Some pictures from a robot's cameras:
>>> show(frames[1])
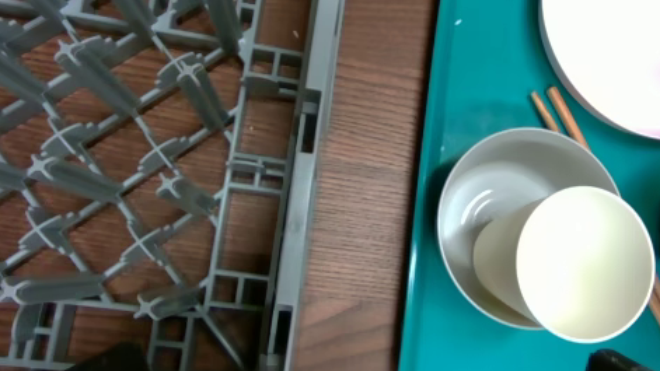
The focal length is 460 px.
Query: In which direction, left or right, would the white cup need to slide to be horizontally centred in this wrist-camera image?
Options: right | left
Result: left
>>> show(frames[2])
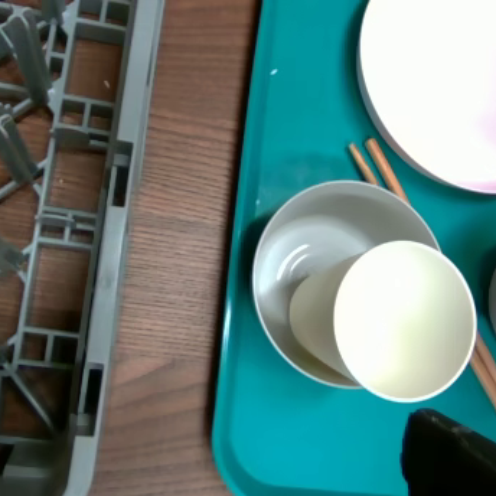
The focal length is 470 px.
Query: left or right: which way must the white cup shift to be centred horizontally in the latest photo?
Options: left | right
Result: left
